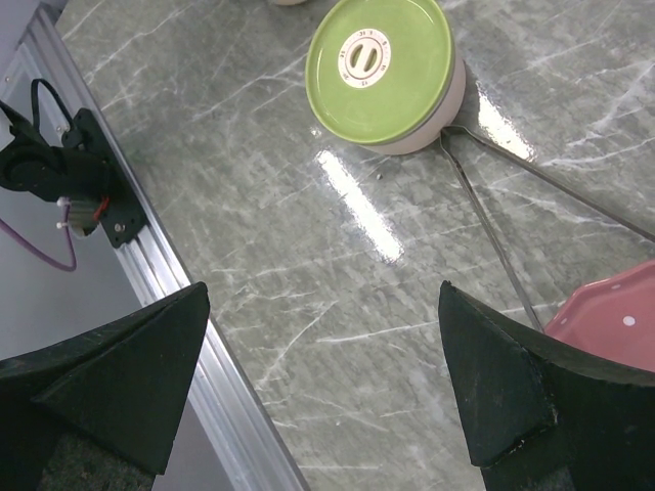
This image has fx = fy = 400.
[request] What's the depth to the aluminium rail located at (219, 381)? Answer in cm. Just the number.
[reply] 46.7
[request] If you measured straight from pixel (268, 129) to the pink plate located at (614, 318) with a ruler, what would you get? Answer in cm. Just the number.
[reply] 35.1
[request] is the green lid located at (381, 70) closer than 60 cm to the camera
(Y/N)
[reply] Y
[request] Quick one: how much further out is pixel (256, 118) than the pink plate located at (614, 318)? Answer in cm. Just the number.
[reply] 14.7
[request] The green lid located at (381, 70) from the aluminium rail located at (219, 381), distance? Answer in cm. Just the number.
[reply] 37.6
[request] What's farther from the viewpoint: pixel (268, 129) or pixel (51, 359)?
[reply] pixel (268, 129)
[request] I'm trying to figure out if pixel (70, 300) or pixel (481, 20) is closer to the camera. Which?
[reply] pixel (481, 20)
